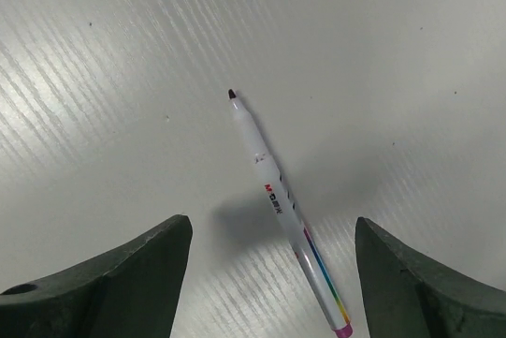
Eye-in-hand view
If the image were displayed upside down on a monitor, which of the white pen at (284, 206) or the purple cap at (345, 332) would a viewer see further down the screen?
a) the purple cap
b) the white pen
=> b
If you stood in front of the camera facing into its lens, which hand would be on the side of the purple cap at (345, 332): left or right?
a) left
b) right
=> a
